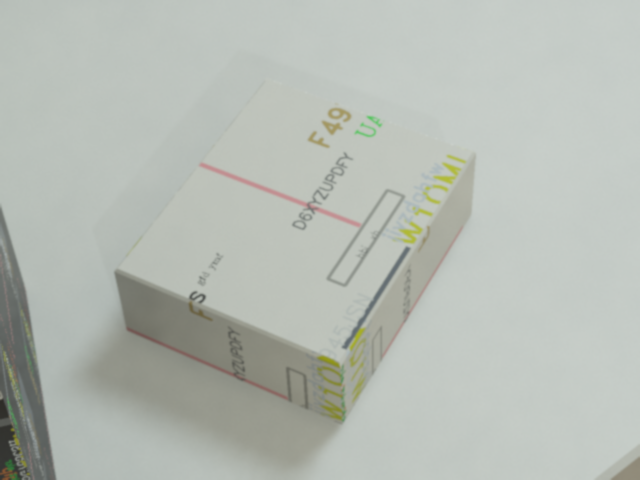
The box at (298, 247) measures 7.2 cm across.
